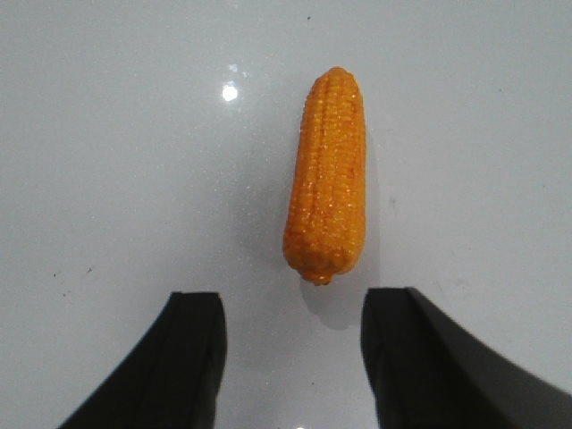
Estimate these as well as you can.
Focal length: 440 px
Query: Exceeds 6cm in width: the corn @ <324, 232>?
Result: no
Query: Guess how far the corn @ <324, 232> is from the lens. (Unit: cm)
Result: 23.2cm
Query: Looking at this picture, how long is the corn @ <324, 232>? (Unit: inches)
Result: 5.2in
